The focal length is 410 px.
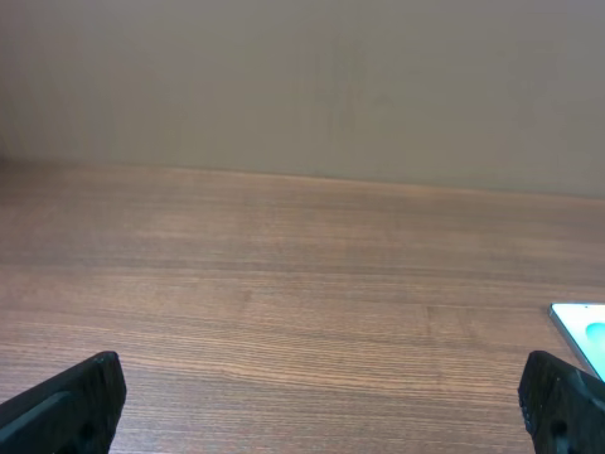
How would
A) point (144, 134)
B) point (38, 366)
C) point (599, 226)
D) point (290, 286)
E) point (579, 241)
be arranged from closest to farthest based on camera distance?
point (38, 366)
point (290, 286)
point (579, 241)
point (599, 226)
point (144, 134)

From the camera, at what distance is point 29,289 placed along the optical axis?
38.8 centimetres

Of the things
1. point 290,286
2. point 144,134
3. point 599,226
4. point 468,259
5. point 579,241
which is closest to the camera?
point 290,286

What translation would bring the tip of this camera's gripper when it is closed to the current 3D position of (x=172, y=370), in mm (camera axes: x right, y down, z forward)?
(-102, 73, 215)

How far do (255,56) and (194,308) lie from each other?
35.8cm

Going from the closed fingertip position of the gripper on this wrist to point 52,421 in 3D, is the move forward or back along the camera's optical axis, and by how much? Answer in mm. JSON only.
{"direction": "back", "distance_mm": 23}

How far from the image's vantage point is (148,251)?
1.461 feet

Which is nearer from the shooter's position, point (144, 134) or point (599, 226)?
point (599, 226)

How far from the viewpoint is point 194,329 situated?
1.137 feet

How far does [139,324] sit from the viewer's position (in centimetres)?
35.0

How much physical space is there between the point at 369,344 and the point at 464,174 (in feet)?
1.241

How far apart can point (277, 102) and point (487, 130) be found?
0.303 m

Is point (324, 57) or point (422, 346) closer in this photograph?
point (422, 346)

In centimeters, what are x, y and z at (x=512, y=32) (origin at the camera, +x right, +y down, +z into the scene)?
(26.9, -25.0, 50.5)

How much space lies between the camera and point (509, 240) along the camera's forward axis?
481mm

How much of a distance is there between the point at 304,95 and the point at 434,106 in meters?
0.183

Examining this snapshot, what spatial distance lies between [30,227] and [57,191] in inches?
3.90

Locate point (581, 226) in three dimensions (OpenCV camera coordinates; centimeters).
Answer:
(37.0, -0.1, 51.7)

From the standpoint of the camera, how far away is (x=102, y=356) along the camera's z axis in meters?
0.090

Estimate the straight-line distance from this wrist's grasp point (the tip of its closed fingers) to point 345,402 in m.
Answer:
0.212

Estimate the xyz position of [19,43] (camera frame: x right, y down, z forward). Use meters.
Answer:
(-0.392, -0.254, 0.585)

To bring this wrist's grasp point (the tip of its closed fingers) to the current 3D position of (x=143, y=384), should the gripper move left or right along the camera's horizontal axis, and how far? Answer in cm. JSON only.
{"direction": "left", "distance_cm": 11.9}

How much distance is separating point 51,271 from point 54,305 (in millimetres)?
57

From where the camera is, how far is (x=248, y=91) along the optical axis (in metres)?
0.583

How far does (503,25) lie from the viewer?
0.503 m

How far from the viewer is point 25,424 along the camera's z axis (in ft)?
0.217

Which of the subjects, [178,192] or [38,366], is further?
[178,192]
